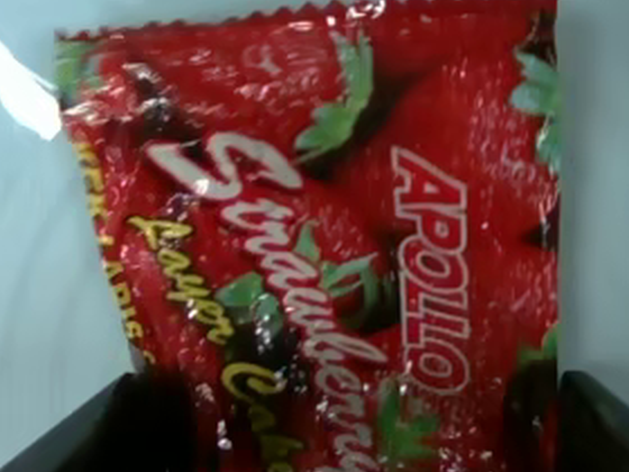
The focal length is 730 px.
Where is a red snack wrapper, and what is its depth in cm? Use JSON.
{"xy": [317, 142], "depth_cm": 8.0}
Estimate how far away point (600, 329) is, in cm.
10.2
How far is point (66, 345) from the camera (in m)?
0.101
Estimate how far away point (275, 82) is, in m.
0.081
